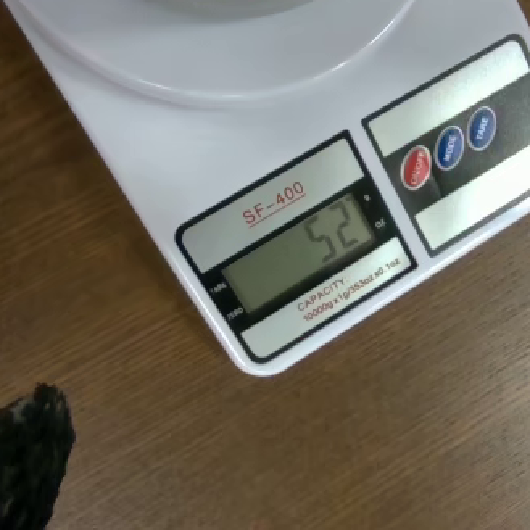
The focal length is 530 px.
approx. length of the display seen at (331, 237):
0.051 m
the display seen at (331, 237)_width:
0.018 m
